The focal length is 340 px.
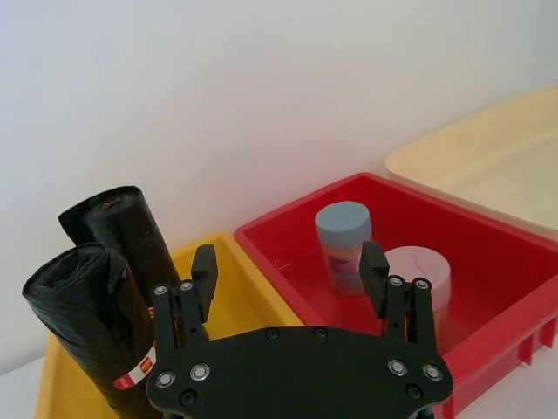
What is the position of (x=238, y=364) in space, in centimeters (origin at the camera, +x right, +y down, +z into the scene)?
(-1.2, 4.8, 10.6)

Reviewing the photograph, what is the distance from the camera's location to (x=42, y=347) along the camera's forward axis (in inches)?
14.24

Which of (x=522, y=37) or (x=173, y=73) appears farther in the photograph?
(x=522, y=37)

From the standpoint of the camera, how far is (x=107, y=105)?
30.8 cm

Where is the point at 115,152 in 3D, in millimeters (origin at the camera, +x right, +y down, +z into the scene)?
(-155, -56, 324)

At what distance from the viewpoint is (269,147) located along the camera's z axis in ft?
1.323

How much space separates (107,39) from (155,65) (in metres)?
0.043

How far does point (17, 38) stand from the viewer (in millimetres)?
263

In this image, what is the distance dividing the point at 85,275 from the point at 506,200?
459 mm

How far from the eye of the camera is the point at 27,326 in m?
0.344

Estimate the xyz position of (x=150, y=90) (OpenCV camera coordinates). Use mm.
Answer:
(-120, -113, 321)

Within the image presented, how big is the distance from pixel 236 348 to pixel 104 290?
103mm

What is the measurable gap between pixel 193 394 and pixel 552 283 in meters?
0.222

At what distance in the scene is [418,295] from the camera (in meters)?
0.143

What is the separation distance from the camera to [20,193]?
11.76 inches

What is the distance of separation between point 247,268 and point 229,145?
0.142m

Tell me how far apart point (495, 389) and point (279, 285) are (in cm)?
16.6

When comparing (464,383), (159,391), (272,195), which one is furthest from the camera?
(272,195)

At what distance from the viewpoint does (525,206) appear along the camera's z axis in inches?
15.94

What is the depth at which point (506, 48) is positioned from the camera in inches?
21.16

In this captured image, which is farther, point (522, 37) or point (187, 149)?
point (522, 37)

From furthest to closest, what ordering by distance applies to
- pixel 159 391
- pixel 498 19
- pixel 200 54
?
pixel 498 19, pixel 200 54, pixel 159 391

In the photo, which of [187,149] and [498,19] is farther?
[498,19]
